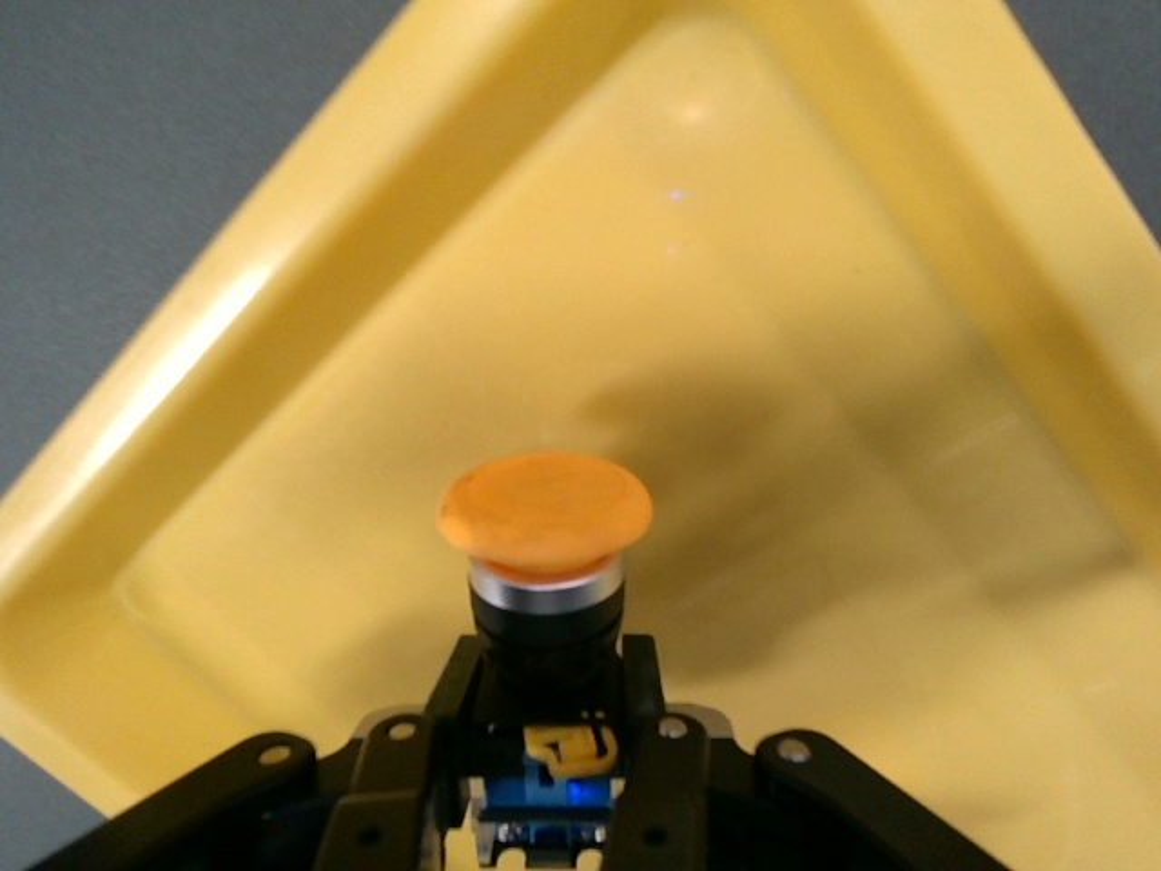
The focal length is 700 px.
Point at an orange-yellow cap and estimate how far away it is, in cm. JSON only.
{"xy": [537, 516], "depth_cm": 12.3}
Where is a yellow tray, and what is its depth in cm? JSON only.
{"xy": [808, 262], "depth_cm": 14.0}
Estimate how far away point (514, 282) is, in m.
0.149
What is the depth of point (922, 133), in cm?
12.1
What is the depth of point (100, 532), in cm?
16.5
